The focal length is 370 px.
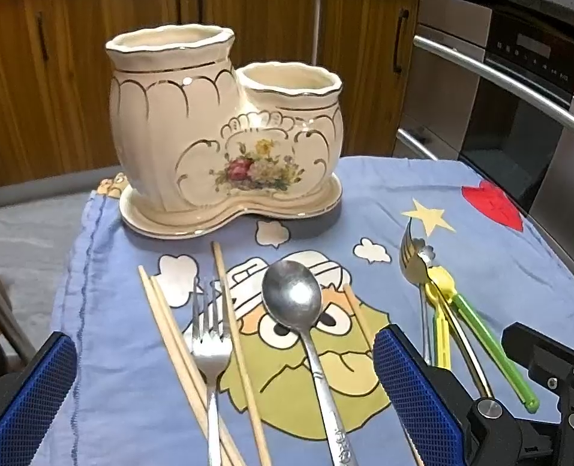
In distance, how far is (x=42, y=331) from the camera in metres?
0.72

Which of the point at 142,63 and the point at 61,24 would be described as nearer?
the point at 142,63

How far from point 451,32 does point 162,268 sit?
669 millimetres

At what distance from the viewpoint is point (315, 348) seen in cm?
22.2

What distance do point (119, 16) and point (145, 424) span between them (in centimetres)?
104.6

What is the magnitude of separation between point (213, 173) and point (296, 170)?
60mm

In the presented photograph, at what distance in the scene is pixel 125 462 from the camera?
14.9cm

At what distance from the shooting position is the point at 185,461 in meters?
0.16

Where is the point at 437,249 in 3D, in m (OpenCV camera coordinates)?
(0.132, 0.014, 0.305)

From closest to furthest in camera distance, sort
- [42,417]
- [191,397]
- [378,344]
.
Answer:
[42,417]
[378,344]
[191,397]

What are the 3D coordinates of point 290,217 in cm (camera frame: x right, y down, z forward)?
(0.3, -1.2, 28.7)

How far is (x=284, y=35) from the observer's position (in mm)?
1054

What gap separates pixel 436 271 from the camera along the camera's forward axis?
27.0cm

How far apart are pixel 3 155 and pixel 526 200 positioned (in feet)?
4.58

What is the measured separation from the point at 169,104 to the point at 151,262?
0.390 ft

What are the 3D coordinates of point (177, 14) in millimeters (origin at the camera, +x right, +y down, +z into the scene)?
(-291, -631, 892)

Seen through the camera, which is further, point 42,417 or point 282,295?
point 282,295

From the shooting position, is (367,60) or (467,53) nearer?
(467,53)

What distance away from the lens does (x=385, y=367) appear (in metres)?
0.11

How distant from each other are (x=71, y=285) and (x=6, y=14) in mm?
994

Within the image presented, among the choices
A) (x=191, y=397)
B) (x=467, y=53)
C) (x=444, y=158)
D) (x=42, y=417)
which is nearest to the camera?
(x=42, y=417)

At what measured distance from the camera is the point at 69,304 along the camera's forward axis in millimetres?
212

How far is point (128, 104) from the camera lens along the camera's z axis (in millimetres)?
202
